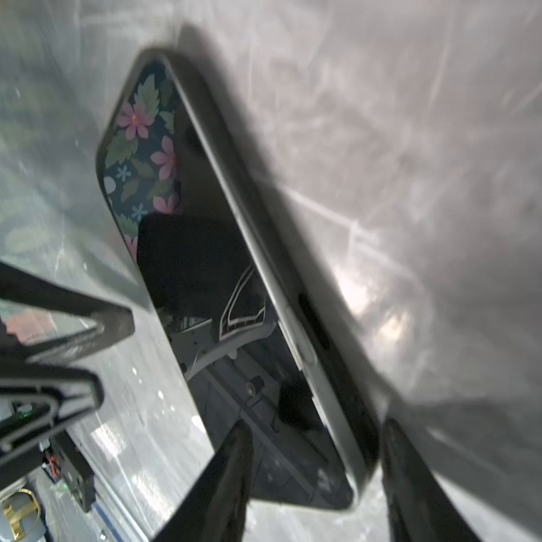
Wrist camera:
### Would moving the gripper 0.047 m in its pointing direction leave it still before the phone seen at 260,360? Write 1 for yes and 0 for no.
0

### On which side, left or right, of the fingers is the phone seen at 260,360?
Looks like left.

